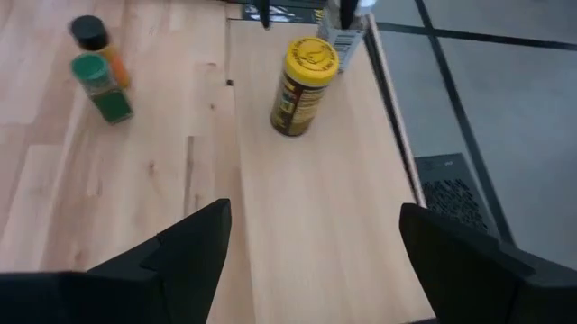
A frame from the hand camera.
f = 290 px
(1) Would a gripper entering from the left border of the photo reach the green-lidded jar seen at (88, 66) sooner than one entering from the right border?
(A) no (B) yes
Solution: B
(2) If you stuck a marker halfway between the green-lidded jar seen at (88, 66) and the yellow-lid jar seen at (311, 58), which side of the marker would the green-lidded jar seen at (88, 66) be on, right or left?
(A) right (B) left
Solution: B
(3) If a photographer sorted just the yellow-lid jar seen at (311, 58) and the green-lidded jar seen at (88, 66) into near and far layers, would the yellow-lid jar seen at (311, 58) go in the foreground or the background?
(A) the foreground (B) the background
Solution: A
(4) Suppose a depth-based mist overlay is applied to the picture. Which of the yellow-lid jar seen at (311, 58) or the green-lidded jar seen at (88, 66) would be hidden less by the mist?
(A) the green-lidded jar (B) the yellow-lid jar
Solution: B
